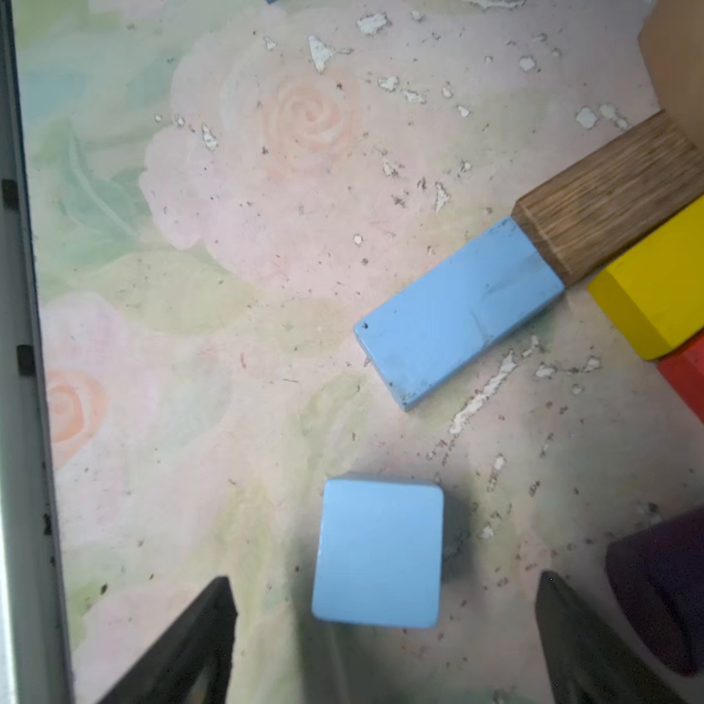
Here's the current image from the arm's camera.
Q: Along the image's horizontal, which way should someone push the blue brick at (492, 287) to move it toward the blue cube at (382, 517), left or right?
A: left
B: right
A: A
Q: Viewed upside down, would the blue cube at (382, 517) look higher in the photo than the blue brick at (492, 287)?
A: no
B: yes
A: B
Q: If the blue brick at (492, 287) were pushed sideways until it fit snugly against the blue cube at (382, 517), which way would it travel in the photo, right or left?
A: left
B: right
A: A
